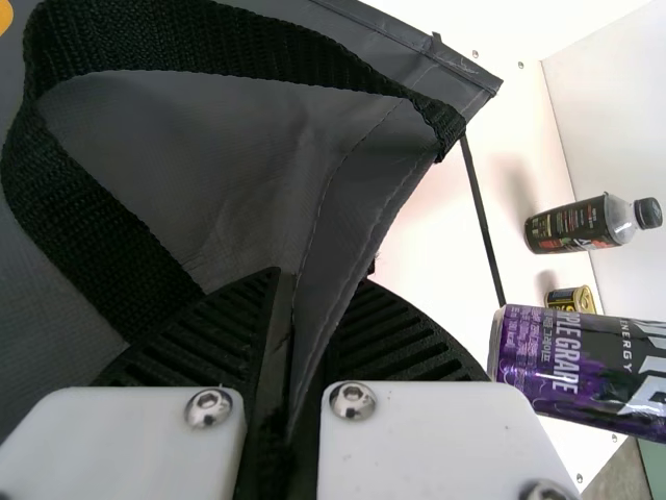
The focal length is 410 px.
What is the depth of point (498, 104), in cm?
64.6
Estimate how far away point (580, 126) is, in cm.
72.5
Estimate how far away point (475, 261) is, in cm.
54.4
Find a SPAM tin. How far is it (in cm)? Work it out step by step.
Position in the image: (570, 300)
Edges: (546, 295), (593, 299)
Size in pixels = sqrt((593 - 546)^2 + (299 - 295)^2) = 47 px
Actual size: about 6.9 cm
Depth = focal length * actual size / size in pixels = 410 * 6.9 / 47 = 60.2 cm
